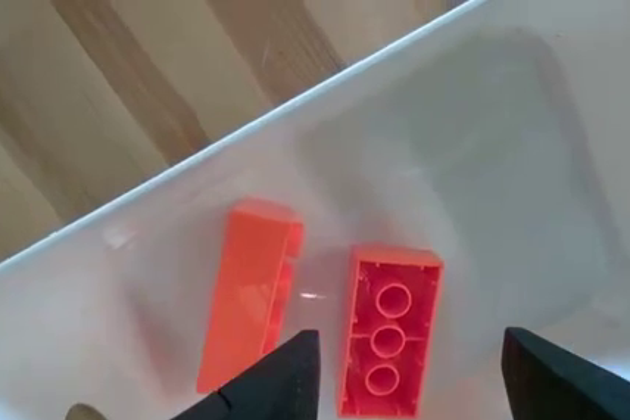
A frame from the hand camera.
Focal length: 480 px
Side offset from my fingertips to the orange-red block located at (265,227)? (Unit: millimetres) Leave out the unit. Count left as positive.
45
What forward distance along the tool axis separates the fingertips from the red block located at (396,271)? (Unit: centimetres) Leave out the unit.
6.7
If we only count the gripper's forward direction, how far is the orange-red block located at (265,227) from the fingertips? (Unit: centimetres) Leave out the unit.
5.4
